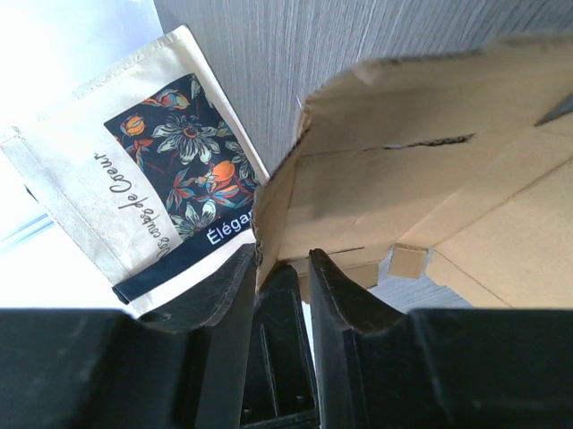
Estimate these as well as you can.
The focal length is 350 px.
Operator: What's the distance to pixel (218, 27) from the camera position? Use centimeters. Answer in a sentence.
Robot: The distance between the lens and pixel (218, 27) is 36.4 cm.
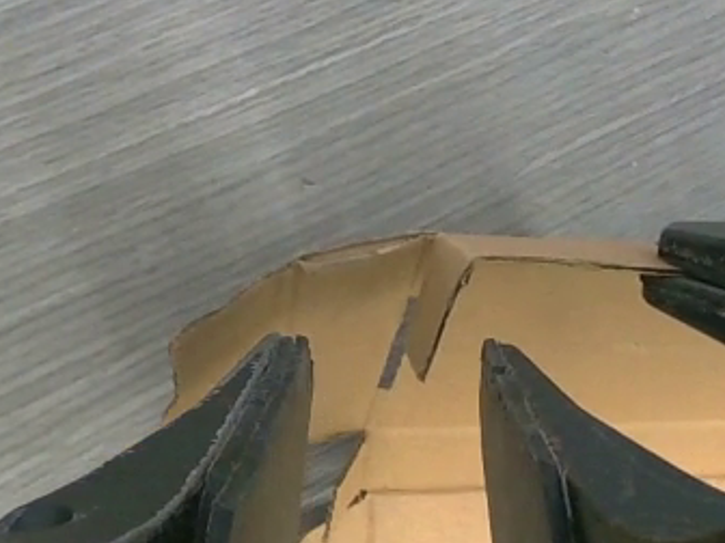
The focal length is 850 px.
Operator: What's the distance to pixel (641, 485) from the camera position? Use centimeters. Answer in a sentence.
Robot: The distance between the lens and pixel (641, 485) is 8.1 cm.
